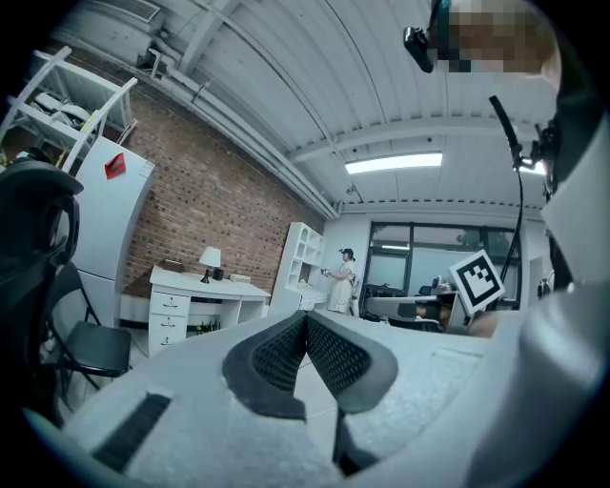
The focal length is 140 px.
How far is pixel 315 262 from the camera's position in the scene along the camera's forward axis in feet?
10.045

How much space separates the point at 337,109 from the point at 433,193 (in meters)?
2.379

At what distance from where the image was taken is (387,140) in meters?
1.511

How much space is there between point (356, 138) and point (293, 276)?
2.313 metres

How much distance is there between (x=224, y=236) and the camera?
1757 millimetres

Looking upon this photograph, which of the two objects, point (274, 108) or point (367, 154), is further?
point (367, 154)

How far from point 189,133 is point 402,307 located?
2284 millimetres

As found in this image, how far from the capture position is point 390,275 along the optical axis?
2928 mm

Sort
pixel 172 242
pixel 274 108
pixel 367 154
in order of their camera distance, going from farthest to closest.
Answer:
pixel 367 154 > pixel 274 108 > pixel 172 242

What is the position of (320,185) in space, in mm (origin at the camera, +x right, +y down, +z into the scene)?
(341, -1213, 3030)

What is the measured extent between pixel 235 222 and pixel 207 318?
4.383 ft

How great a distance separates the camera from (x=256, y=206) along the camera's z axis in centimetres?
213.8

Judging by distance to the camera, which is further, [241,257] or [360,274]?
[360,274]

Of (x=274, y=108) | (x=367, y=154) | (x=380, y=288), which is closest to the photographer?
(x=274, y=108)

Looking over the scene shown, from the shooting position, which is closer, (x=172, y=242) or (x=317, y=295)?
(x=172, y=242)

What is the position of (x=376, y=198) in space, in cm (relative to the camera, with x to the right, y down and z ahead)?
(162.4, -96.2, 304.2)

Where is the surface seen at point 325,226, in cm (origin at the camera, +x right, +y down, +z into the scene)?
(55.5, -39.0, 388.8)

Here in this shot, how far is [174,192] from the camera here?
121.3 cm

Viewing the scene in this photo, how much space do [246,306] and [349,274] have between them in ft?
6.104

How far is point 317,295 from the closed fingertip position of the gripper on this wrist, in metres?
2.547

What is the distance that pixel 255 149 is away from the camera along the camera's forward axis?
1.741 metres

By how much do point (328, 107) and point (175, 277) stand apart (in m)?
2.456

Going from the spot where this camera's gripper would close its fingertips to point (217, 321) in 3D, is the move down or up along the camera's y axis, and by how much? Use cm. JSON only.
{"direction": "down", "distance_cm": 99.2}

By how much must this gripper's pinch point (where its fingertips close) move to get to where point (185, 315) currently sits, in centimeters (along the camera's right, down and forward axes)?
(-102.7, 59.0, 82.3)

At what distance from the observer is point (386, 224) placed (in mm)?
3294

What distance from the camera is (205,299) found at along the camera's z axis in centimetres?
148.5

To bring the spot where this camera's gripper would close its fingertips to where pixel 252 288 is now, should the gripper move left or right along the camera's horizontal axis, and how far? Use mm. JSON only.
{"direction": "left", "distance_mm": 677}
